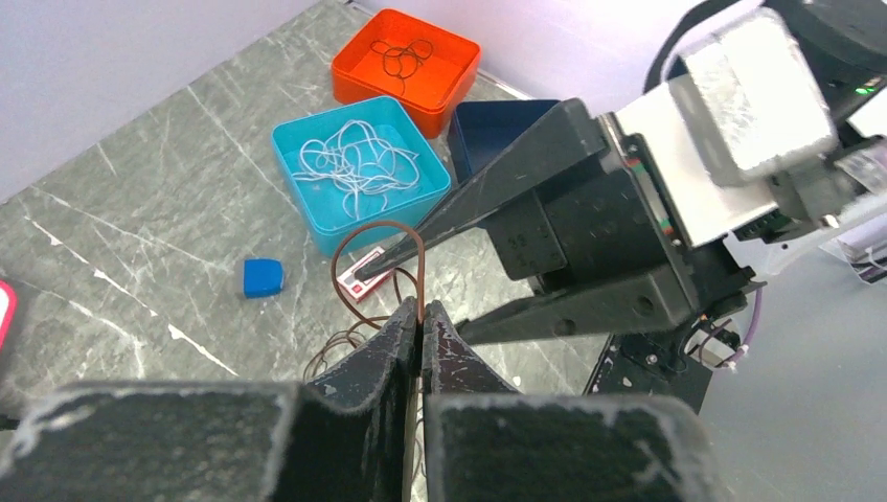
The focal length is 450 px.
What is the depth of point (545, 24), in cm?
71.5
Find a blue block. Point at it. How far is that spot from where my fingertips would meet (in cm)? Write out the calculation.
Where the fingertips would meet: pixel (423, 306), depth ≈ 14.9 cm
Blue block: pixel (264, 277), depth ≈ 52.0 cm
Forward = object depth − fingertip depth = 52.0 − 14.9 = 37.1 cm
Right of the fingertips ≈ -20.0 cm
Down from the fingertips ≈ 1.0 cm
Distance = √(forward² + right² + down²) = √(37.1² + (-20.0)² + 1.0²) = 42.2 cm
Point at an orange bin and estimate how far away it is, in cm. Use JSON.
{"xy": [350, 78], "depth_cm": 65.4}
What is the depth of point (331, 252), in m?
0.561
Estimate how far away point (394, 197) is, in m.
0.623
